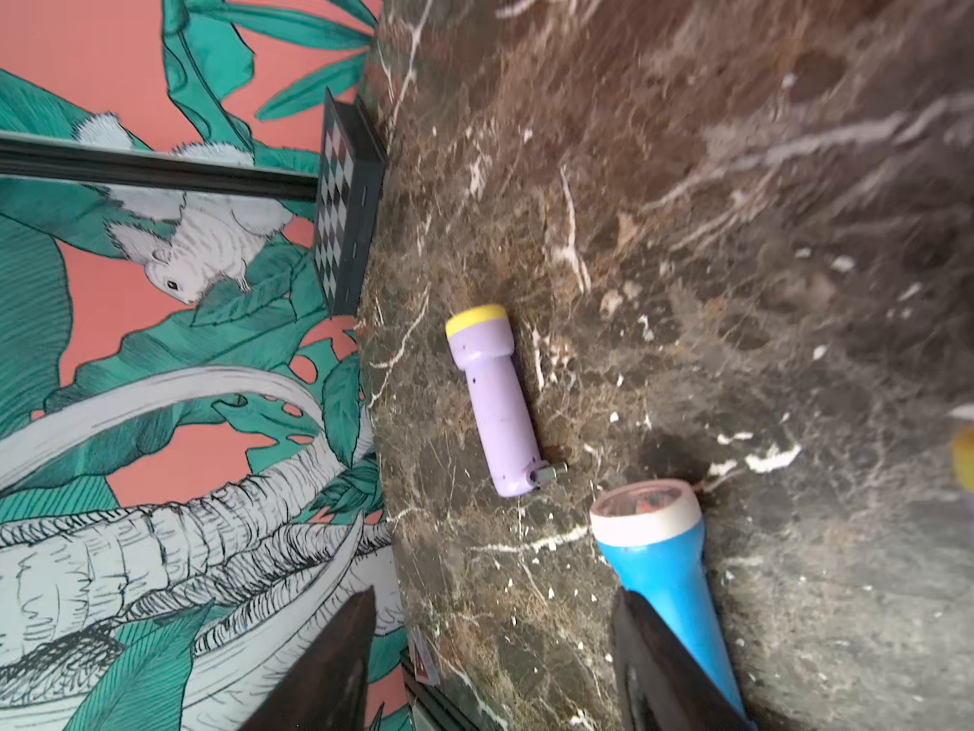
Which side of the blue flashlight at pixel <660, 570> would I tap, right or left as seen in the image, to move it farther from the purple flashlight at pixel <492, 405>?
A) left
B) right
A
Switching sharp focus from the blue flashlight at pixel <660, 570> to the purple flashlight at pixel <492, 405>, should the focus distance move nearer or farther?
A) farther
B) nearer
A
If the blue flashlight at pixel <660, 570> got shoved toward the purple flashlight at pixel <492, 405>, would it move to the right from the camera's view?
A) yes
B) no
B
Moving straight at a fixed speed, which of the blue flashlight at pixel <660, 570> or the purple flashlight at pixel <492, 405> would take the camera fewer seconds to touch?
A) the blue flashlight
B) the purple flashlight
A
